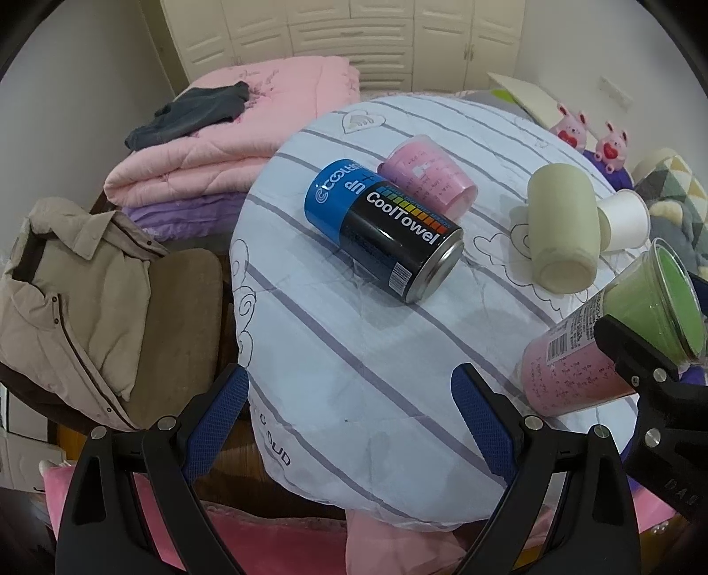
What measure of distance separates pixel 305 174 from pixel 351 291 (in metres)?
0.151

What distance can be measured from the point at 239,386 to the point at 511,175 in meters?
0.342

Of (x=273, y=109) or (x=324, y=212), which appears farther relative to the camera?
(x=273, y=109)

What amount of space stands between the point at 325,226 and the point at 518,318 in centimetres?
16.6

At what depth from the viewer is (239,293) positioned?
22.1 centimetres

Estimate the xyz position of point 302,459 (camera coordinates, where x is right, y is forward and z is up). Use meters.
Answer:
(-0.033, 0.164, -0.119)

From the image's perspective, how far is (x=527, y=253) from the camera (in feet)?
0.698

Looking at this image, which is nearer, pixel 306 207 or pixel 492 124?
pixel 306 207

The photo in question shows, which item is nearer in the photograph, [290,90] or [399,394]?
[399,394]

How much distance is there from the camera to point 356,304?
0.200 meters

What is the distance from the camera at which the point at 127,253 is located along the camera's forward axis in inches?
21.31

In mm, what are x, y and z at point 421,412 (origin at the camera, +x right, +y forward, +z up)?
(48, 161, -80)

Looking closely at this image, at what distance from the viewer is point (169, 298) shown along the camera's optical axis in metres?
0.562

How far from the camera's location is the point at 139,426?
0.423 meters

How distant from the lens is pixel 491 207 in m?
0.241

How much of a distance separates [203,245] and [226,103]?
1.726 feet

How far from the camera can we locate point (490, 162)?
0.275m

